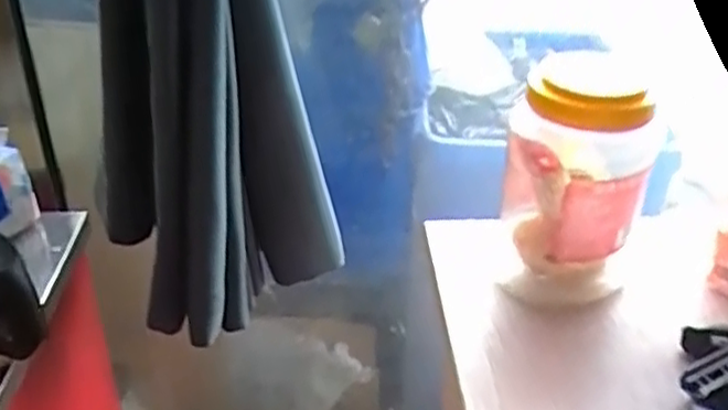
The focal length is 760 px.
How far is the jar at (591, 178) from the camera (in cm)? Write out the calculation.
Edges: (593, 51), (572, 304)
Actual size: about 18.3 cm
Apparent size = sqrt((593 - 572)^2 + (304 - 51)^2) = 254 px
Depth = focal length * actual size / apparent size = 760 * 18.3 / 254 = 54.8 cm
